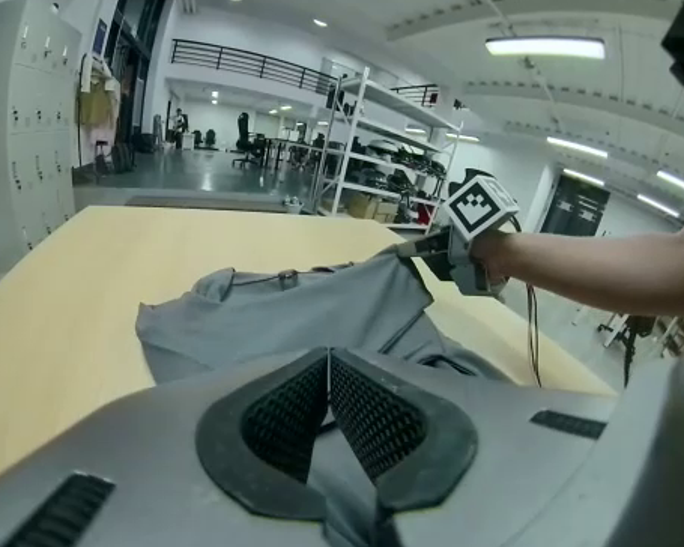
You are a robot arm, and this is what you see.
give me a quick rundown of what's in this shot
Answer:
A grey garment lies on a light wood table, and an arm from the right is holding a second gripper device that pinches part of it. The camera's own gripper jaws are in the foreground. Behind the table is a big indoor workspace with lockers, metal shelving, office chairs and a railed upper level.
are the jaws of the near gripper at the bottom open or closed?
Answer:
Tips together, looks closed
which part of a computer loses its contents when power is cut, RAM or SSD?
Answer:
RAM
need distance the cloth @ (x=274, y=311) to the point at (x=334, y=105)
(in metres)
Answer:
It comes to 2.97 metres.
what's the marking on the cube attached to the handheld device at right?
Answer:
It has a black and white square fiducial-style marker on it.
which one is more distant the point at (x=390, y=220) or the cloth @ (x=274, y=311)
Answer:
Farther: the point at (x=390, y=220)
